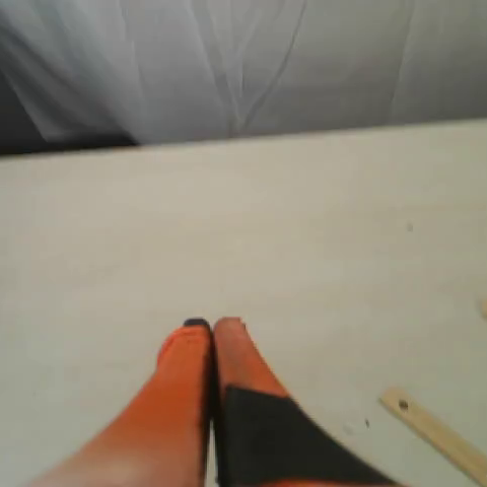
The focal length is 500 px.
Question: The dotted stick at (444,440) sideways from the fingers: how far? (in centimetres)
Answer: 18.0 to the right

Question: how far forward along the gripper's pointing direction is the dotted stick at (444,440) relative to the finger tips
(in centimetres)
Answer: 20.4

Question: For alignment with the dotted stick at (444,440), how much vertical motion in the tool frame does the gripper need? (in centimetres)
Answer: 22.4 down

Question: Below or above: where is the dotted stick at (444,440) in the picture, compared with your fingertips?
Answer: below

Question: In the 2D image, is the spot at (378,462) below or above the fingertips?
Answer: below

